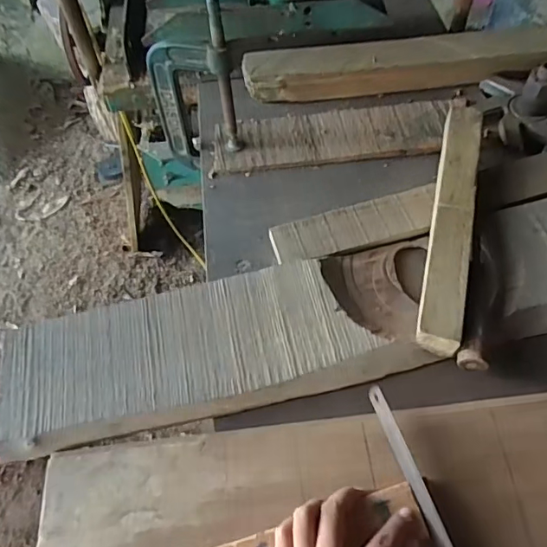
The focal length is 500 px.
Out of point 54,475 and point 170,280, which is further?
point 170,280

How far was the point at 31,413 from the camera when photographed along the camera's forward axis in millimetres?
453

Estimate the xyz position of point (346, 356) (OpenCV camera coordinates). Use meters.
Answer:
(0.068, 0.077, 0.467)

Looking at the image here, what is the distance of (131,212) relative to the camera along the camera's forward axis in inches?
54.80

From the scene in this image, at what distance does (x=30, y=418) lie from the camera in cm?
45.0

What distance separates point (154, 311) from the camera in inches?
19.82

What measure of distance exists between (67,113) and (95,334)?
174.7cm

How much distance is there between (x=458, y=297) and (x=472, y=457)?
140 mm

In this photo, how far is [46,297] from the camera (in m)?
1.490

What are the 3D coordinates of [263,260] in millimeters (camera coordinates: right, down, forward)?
(-11, -14, 554)

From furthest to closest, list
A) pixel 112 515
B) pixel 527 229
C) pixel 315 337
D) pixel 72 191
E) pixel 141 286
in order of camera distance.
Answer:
pixel 72 191 → pixel 141 286 → pixel 527 229 → pixel 315 337 → pixel 112 515

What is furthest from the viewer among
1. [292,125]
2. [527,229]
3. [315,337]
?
[292,125]

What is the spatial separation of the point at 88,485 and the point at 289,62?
55.1cm

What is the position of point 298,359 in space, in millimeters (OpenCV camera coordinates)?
(23, 80, 468)

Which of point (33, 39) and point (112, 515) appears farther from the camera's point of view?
point (33, 39)

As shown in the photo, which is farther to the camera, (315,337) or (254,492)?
(315,337)

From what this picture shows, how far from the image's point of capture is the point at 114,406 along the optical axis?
0.451 m

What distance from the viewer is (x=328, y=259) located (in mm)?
533

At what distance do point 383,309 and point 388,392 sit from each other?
0.278ft

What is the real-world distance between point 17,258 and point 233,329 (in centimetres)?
132.3

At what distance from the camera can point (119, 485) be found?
0.425 m

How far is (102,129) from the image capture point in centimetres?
180.6

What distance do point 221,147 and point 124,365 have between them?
1.021 ft
